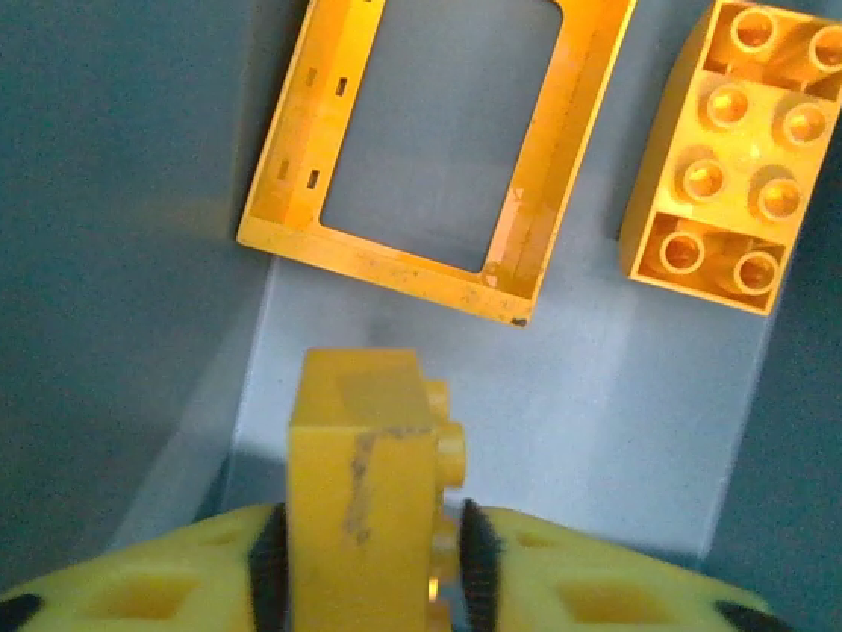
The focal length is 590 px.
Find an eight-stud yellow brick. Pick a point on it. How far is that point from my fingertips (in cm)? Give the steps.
Where the fingertips would meet: pixel (375, 537), depth ≈ 9.3 cm
Eight-stud yellow brick: pixel (739, 156), depth ≈ 12.8 cm
Ahead = object depth − fingertip depth = 12.8 − 9.3 = 3.5 cm
Right of the fingertips ≈ 8.0 cm
Down from the fingertips ≈ -7.0 cm
Total distance = √(ahead² + right² + down²) = √(3.5² + 8.0² + (-7.0)²) = 11.2 cm
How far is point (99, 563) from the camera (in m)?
0.070
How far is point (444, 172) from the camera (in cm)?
15.2
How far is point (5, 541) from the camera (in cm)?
7.2
